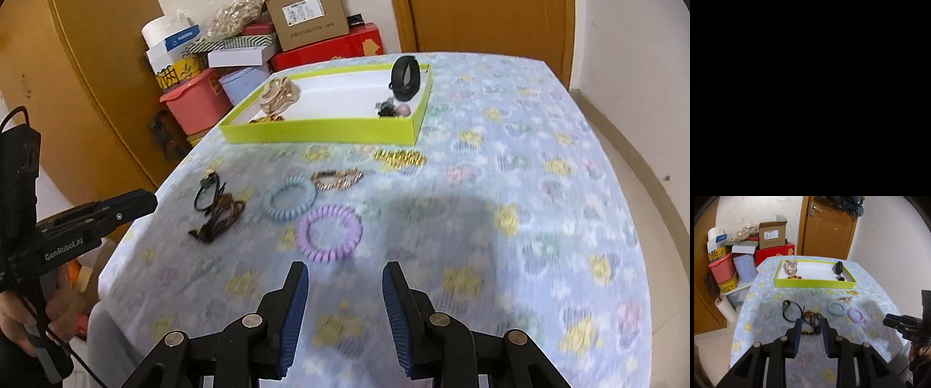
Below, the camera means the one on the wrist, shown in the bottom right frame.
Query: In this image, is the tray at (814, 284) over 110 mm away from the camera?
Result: Yes.
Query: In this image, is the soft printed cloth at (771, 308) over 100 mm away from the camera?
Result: Yes.
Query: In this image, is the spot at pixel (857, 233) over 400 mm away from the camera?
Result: Yes.
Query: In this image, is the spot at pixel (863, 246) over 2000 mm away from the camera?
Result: No.
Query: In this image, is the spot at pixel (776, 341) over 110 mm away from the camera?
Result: No.
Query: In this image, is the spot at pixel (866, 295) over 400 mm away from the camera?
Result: No.
